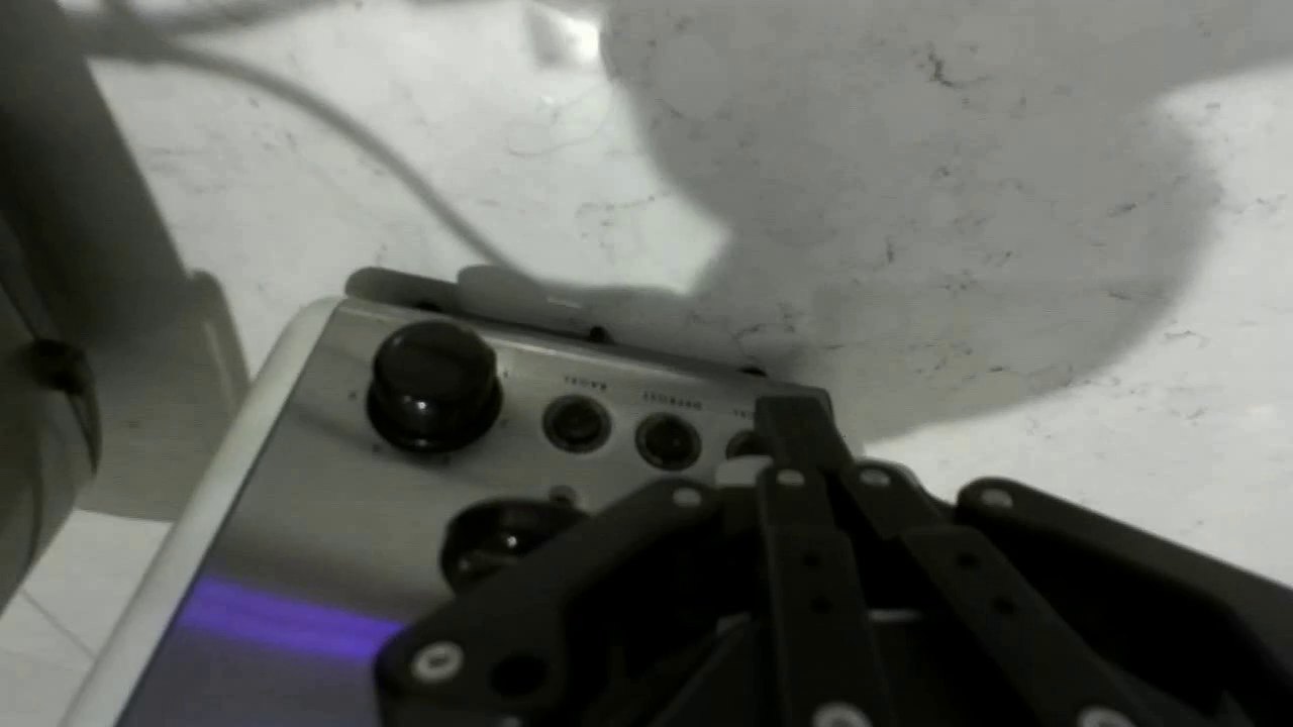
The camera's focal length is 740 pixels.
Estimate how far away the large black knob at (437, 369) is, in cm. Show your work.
True size ≈ 3.1 cm
Edge pixels: (429, 453), (442, 321)
Size in pixels = sqrt((442 - 429)^2 + (453 - 321)^2) = 133 px
Depth = focal length * true size / size in pixels = 740 * 3.1 / 133 = 17.2 cm
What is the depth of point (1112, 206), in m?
0.169
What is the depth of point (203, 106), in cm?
16.9
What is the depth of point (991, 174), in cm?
16.5
